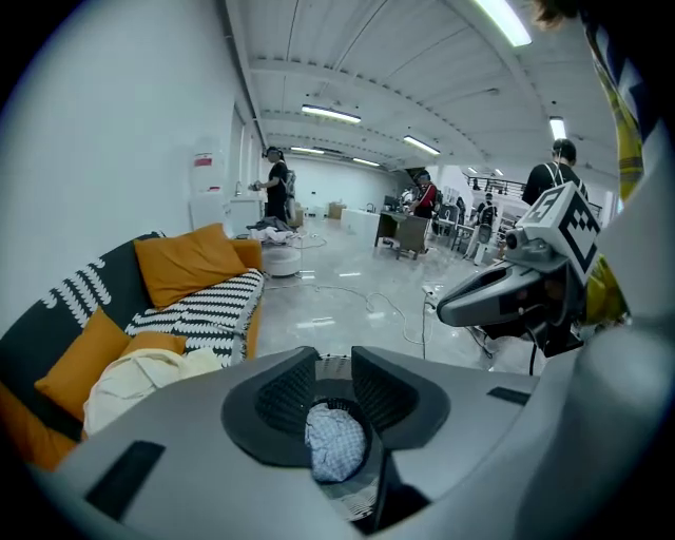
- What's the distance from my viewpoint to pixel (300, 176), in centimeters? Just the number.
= 518.9
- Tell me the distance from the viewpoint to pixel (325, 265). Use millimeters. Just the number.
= 2014
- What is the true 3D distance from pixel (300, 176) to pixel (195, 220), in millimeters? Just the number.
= 5098
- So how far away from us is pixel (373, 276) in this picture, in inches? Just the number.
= 72.7
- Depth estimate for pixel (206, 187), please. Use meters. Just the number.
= 1.018
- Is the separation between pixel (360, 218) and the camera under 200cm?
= no
